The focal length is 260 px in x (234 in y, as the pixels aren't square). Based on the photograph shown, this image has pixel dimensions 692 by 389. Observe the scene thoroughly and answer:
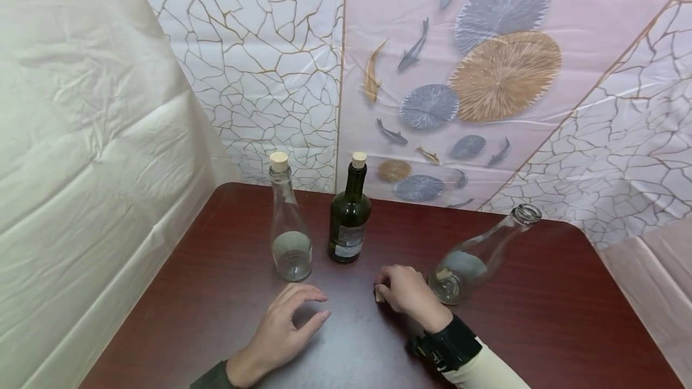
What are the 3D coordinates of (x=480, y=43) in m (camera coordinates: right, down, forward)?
(0.199, -0.237, 0.370)

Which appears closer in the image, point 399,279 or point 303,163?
point 399,279

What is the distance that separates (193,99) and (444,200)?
0.64m

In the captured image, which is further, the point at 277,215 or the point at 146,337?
the point at 146,337

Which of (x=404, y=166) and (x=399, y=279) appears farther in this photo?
(x=404, y=166)

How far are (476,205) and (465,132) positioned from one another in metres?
0.29

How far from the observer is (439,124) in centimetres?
48.9

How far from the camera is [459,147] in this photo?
0.53 metres

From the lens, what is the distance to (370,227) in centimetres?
67.6

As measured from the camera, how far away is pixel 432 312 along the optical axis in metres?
0.41

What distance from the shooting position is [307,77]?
45.6 centimetres

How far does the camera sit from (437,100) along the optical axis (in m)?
0.45

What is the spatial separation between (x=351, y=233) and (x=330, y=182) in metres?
0.26

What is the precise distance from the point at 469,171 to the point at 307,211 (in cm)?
44.1

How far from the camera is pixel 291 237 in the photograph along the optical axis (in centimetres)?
49.6

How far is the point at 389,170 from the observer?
617 millimetres

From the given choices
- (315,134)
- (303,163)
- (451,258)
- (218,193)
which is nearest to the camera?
(451,258)

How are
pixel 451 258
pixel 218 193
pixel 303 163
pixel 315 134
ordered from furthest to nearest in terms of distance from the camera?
pixel 218 193 → pixel 303 163 → pixel 315 134 → pixel 451 258

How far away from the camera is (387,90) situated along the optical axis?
1.483 ft

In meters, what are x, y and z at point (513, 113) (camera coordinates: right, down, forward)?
(0.298, -0.153, 0.449)

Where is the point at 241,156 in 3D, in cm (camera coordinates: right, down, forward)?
(-24.3, -10.3, 64.3)

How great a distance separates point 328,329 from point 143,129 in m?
0.51

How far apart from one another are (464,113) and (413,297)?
36.1 centimetres
